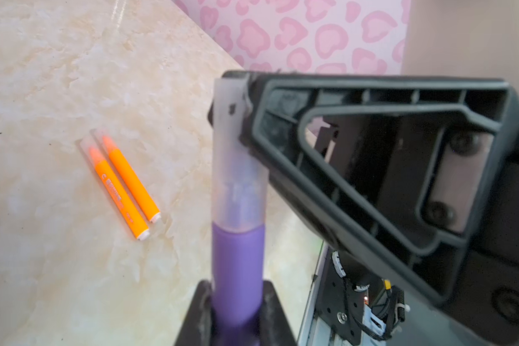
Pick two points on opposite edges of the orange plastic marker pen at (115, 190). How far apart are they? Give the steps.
Physical span ≈ 14.1 cm
Endpoints: (84, 138), (145, 238)
Span in the image = √((145 - 84)² + (238 - 138)²) = 117 px
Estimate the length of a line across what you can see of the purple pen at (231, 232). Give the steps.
Physical span ≈ 1.3 cm
Endpoints: (212, 232), (264, 233)
Span in the image = √((264 - 212)² + (233 - 232)²) = 52 px
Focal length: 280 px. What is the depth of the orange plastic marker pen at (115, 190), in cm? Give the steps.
Depth = focal length · physical span / span in the image = 280 · 14.1 / 117 = 33.7 cm
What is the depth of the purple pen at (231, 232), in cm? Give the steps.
Depth = focal length · physical span / span in the image = 280 · 1.3 / 52 = 7.0 cm
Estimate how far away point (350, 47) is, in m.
0.615
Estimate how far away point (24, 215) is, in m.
0.270
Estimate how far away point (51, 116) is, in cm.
34.7
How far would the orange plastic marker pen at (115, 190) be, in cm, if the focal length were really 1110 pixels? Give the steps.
Depth = focal length · physical span / span in the image = 1110 · 14.1 / 117 = 133.8 cm
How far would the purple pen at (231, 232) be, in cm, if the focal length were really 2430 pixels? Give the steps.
Depth = focal length · physical span / span in the image = 2430 · 1.3 / 52 = 60.8 cm
